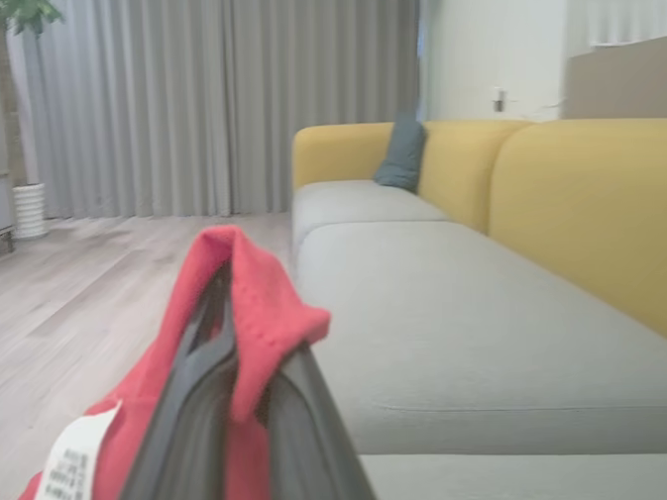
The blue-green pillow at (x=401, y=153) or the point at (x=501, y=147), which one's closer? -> The point at (x=501, y=147).
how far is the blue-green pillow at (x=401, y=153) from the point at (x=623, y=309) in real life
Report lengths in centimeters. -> 162 cm.
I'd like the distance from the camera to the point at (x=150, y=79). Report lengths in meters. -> 3.56 m.
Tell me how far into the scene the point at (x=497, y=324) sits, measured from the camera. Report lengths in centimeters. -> 85 cm.
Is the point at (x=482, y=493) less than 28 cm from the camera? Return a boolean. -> False
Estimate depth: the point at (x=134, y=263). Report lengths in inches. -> 98 in.
